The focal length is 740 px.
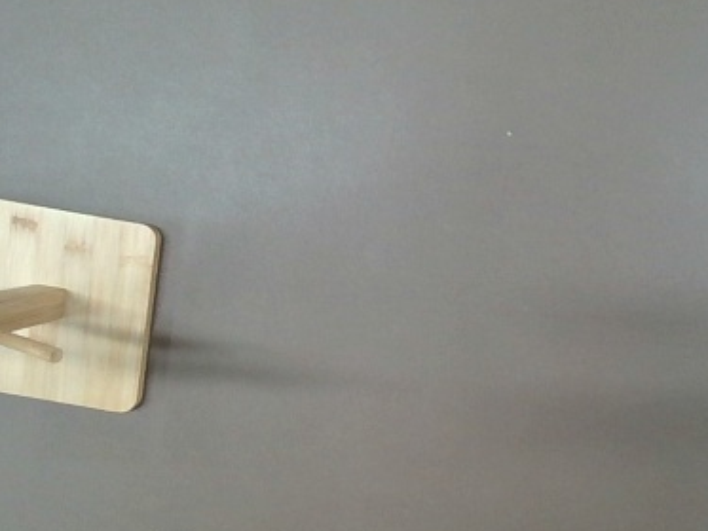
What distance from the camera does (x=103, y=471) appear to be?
2.172 feet

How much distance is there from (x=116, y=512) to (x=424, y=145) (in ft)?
1.360

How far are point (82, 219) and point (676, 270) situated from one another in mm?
494

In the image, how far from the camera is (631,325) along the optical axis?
0.595 meters

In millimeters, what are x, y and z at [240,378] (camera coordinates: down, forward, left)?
(97, 641, 95)

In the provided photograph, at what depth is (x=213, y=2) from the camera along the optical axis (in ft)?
2.050

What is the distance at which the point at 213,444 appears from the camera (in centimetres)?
64.8

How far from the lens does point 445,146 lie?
607 mm

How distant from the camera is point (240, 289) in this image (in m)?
0.637

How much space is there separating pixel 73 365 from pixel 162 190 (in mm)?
166

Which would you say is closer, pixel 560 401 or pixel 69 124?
pixel 560 401

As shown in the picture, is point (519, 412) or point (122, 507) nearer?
point (519, 412)

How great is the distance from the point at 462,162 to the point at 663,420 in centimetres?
27.9

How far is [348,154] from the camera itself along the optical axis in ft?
2.028

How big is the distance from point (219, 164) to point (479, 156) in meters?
0.214

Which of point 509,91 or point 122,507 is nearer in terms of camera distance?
point 509,91

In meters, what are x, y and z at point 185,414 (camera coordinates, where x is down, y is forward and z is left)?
(0.128, 0.650, 0.143)

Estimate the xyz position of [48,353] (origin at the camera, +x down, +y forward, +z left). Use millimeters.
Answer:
(60, 520, 202)

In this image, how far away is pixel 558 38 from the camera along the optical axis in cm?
59.0

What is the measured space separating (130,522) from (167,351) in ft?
0.513

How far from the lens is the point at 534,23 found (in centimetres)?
59.2
